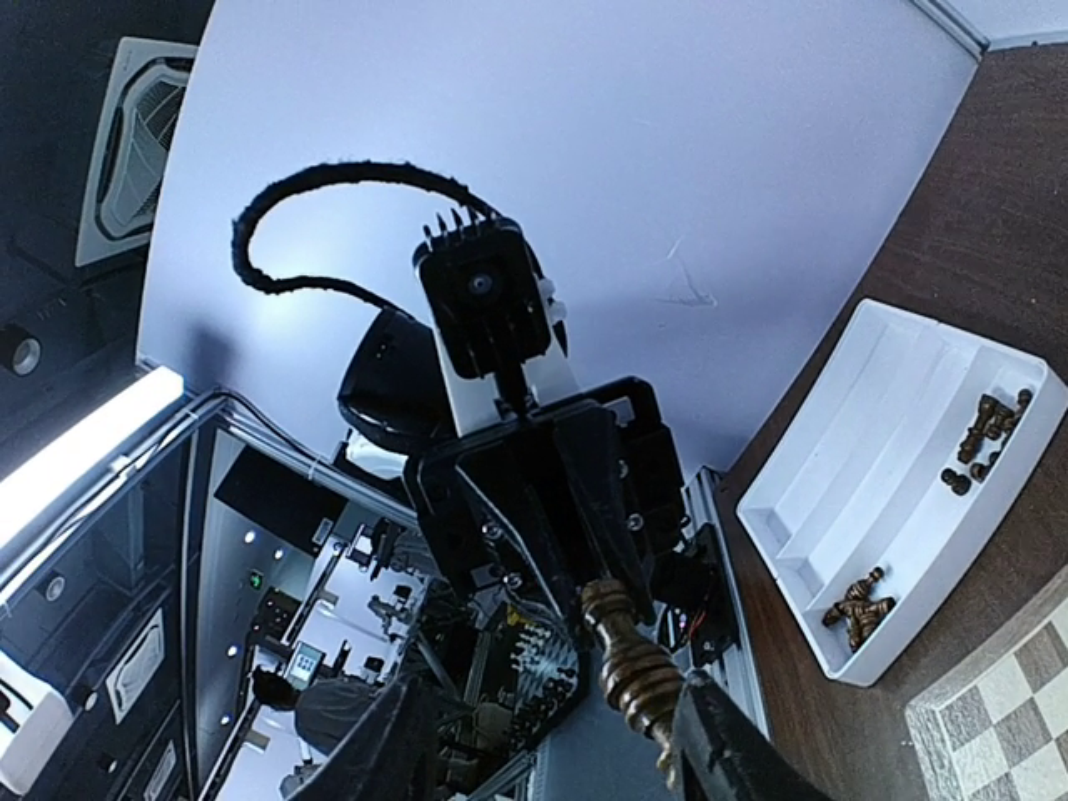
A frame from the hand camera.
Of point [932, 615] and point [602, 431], point [932, 615] is lower.
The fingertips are 0.322 m off the tabletop.
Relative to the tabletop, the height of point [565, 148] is 0.382 m.
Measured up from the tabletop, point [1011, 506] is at 0.000 m.
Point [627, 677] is 0.305 m above the tabletop.
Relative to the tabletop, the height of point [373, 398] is 0.397 m.
